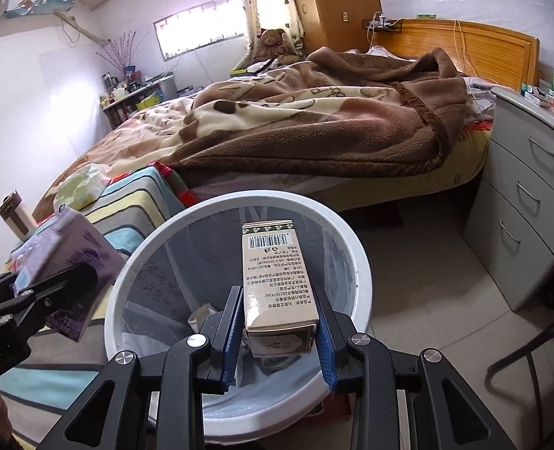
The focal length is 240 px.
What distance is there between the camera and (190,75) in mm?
2137

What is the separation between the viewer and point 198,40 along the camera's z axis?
1904 mm

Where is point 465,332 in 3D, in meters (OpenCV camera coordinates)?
(0.538, 0.299, 0.490)

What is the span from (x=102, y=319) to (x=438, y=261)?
2.872 ft

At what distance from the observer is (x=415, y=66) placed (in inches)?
22.87

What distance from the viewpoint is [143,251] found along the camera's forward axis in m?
0.234

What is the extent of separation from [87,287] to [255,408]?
12.4cm

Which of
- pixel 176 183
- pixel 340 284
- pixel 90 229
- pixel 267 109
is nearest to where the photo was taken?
pixel 90 229

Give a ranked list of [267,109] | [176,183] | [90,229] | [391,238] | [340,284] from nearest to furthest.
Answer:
[90,229], [340,284], [176,183], [267,109], [391,238]

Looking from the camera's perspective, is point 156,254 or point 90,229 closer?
point 90,229

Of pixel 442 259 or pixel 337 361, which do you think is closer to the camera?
pixel 337 361

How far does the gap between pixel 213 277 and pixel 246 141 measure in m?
0.305

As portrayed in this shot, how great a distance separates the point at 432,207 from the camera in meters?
0.869

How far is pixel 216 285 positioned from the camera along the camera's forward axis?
296mm

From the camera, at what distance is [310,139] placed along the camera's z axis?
1.563 feet

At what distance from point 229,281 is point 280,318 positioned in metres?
0.220

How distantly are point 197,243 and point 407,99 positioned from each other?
0.639m

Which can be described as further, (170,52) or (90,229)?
(170,52)

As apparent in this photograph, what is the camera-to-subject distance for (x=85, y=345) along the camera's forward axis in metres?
0.159

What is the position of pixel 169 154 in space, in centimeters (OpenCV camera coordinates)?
(-28.4, -19.0, 58.5)

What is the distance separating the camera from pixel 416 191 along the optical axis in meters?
0.589

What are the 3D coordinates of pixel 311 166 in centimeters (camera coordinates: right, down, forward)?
(7.0, -11.8, 48.0)

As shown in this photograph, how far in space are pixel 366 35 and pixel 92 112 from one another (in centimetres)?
245.1
